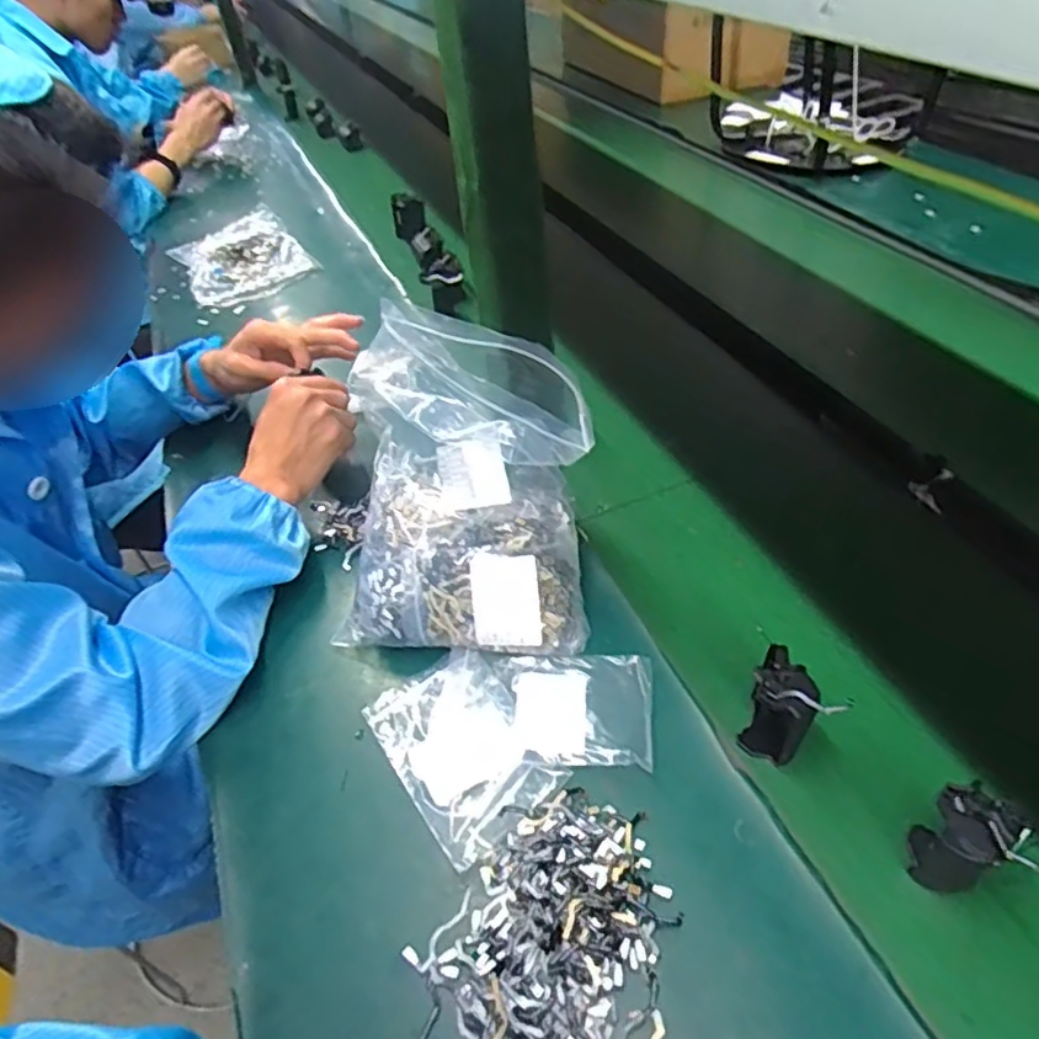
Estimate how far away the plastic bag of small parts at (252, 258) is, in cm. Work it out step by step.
Edges: (188, 287), (295, 238)
True span ≈ 19.1 cm
Span in the image = sqrt((295 - 188)^2 + (287 - 238)^2) = 118 px
Focal length ≈ 730 px
Depth = focal length * true span / span in the image = 730 * 19.1 / 118 = 118.2 cm
